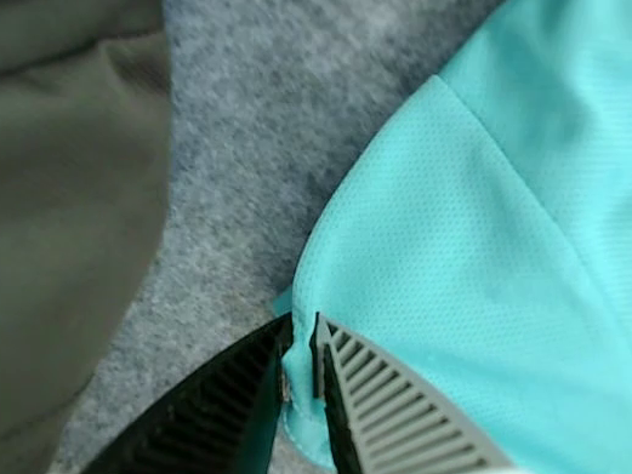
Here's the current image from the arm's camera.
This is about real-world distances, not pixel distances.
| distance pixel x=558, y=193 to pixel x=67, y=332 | 12.4 cm. |
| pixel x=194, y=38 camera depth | 12.7 cm. |
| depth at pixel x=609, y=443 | 14.6 cm. |
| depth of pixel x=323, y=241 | 12.8 cm. |
